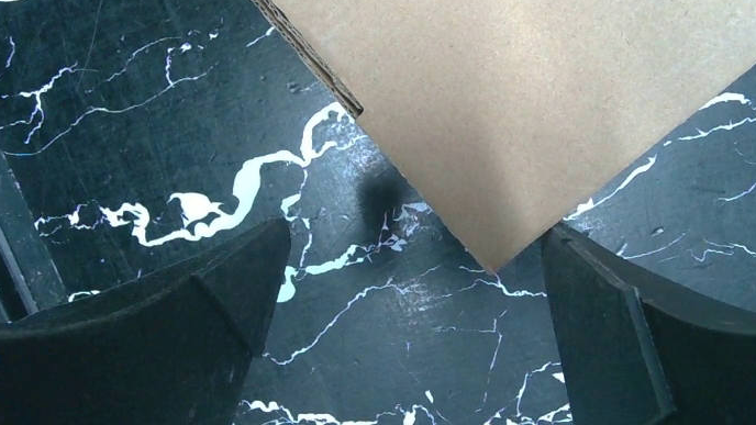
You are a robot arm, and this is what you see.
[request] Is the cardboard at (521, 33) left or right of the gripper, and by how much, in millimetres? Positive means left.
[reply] -31
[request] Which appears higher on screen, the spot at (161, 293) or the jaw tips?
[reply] the jaw tips
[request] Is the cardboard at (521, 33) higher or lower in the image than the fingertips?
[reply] higher
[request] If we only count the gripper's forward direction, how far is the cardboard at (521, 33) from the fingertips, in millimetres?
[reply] 27
